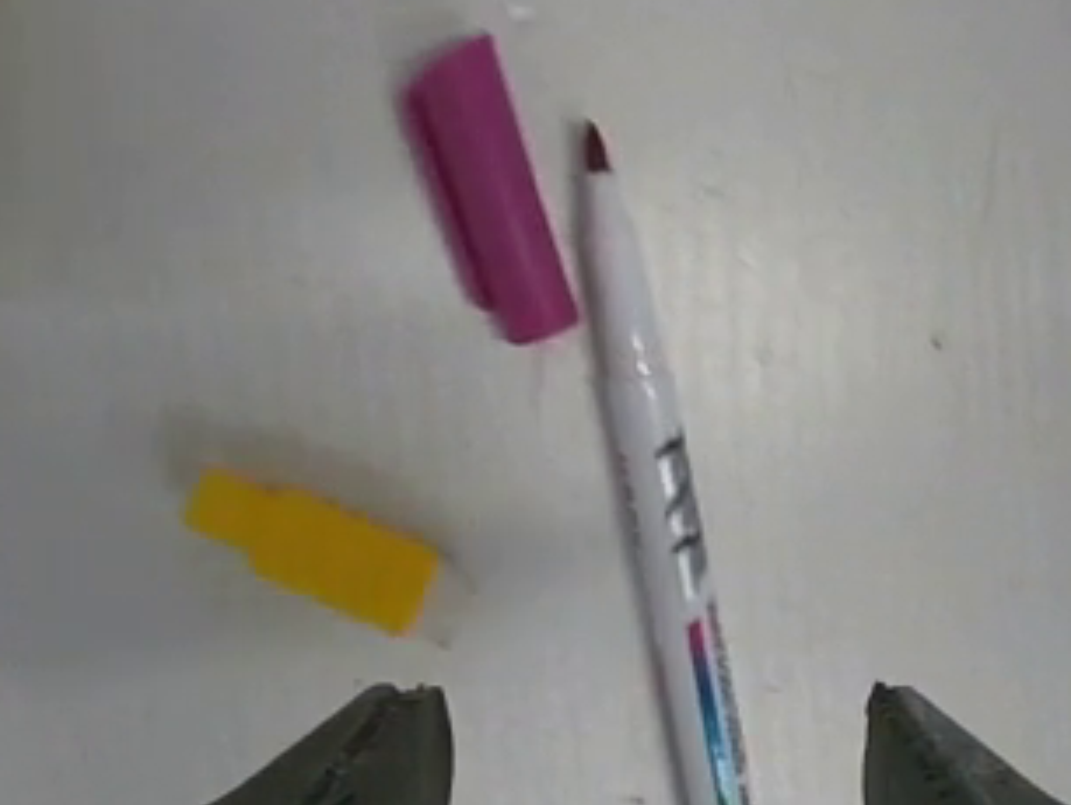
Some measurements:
If y counts upward from the bottom of the image, does min(y of the purple cap located at (463, 127), y of the yellow cap located at (323, 554)) equal the y of the purple cap located at (463, 127)? Return JSON. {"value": "no"}
If objects were handed over in order from the top of the image to the bottom, which of the yellow cap located at (323, 554) or the purple cap located at (463, 127) would be handed over last? Return JSON. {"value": "the yellow cap"}
Using clock directions with 12 straight ahead, is the yellow cap located at (323, 554) nearer 3 o'clock or 9 o'clock for someone in front of the camera facing it? Return JSON. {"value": "3 o'clock"}
To centre the yellow cap located at (323, 554), which direction would be productive to pan, left or right? Return JSON. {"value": "left"}
